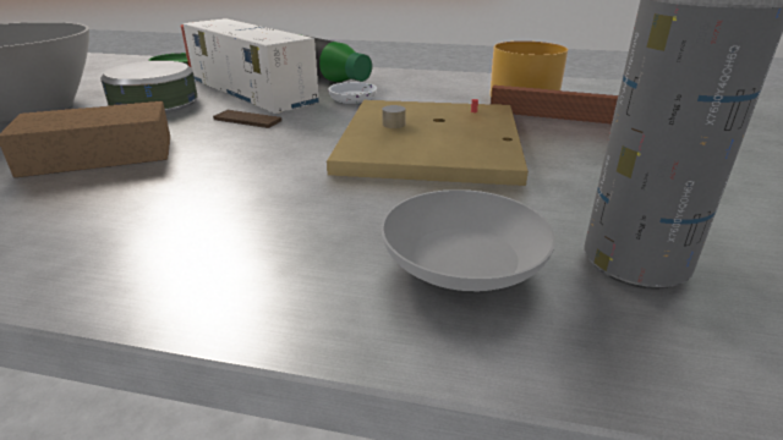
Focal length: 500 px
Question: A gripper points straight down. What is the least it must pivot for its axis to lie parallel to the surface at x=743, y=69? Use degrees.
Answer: Approx. 0°

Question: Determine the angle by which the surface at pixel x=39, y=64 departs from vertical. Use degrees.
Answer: Approx. 22°

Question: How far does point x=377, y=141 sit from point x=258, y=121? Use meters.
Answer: Approx. 0.13 m

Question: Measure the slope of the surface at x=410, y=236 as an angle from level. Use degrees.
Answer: Approx. 32°

